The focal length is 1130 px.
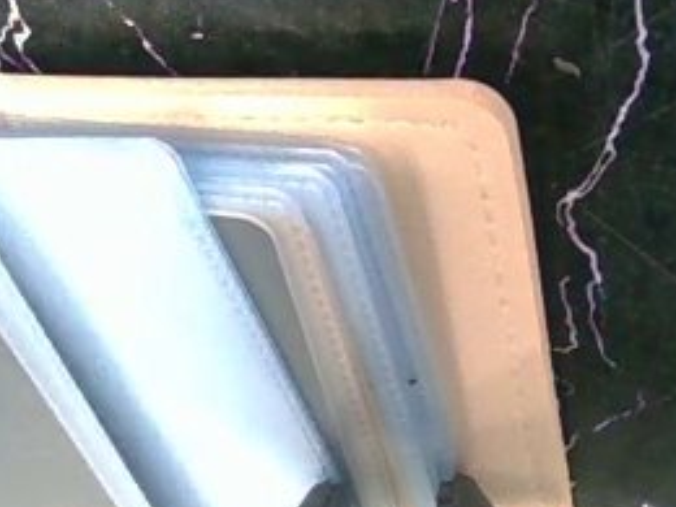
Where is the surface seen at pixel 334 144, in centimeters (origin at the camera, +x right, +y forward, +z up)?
(0.0, 11.3, 1.1)

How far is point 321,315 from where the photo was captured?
123 mm

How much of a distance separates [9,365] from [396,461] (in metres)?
0.05

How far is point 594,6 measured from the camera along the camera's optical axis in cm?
10.2

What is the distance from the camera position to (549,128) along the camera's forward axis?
0.367 feet

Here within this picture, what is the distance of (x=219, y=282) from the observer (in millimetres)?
124

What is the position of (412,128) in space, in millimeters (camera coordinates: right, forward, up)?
(7, 111, 12)

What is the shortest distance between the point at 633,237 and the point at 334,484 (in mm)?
47

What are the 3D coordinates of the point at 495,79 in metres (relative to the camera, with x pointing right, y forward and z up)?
(0.015, 0.111, 0.017)

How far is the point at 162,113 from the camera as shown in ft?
0.40

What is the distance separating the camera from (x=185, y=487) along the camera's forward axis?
0.15 meters

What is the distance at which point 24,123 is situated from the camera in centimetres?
13.6

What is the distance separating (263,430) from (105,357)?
0.02m

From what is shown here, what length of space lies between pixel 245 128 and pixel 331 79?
1.0 cm

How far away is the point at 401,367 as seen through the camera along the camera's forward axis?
128 mm

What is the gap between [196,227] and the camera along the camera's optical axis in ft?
0.39
